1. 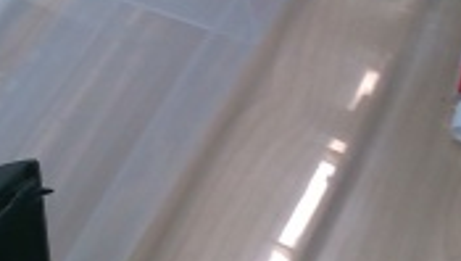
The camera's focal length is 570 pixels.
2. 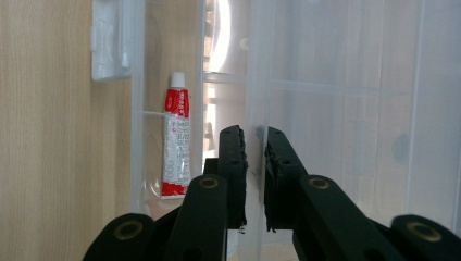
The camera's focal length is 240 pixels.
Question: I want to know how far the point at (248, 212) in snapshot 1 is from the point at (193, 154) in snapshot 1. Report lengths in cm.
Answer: 4.6 cm

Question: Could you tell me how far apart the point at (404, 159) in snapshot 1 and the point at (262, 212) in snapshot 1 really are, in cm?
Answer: 7.7 cm

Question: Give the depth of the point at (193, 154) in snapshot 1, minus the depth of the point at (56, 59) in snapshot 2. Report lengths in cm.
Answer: 8.9 cm

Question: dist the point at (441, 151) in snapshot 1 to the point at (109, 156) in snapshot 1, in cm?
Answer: 17.7 cm

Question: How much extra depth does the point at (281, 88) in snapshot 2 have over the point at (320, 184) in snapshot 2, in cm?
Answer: 10.9 cm

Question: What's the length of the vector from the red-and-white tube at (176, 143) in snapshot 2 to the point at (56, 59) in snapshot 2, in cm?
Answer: 13.7 cm

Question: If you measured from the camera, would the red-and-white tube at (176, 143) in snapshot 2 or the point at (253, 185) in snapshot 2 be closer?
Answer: the point at (253, 185) in snapshot 2

